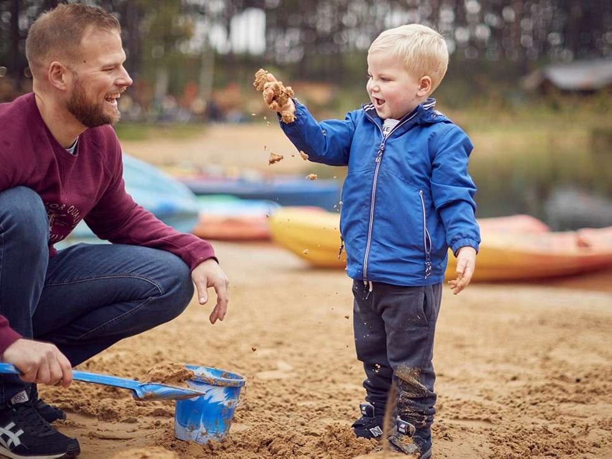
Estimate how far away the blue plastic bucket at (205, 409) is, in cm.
218.6
